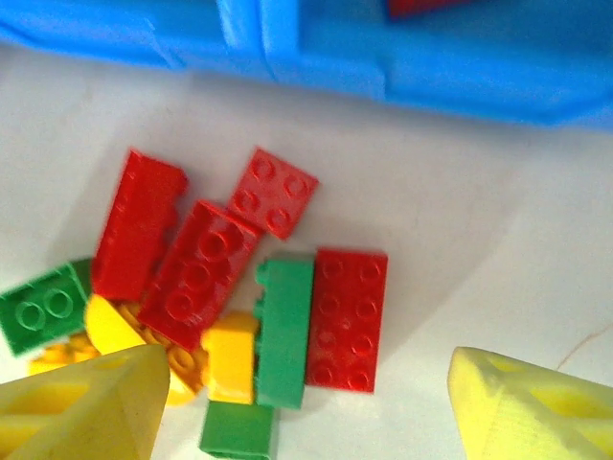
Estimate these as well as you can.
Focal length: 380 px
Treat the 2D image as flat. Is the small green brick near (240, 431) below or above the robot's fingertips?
below

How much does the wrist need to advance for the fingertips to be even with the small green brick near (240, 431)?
approximately 4.0 centimetres

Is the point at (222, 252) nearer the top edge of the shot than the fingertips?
yes

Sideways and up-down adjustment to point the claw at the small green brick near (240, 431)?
left: 3.0 centimetres / down: 8.3 centimetres

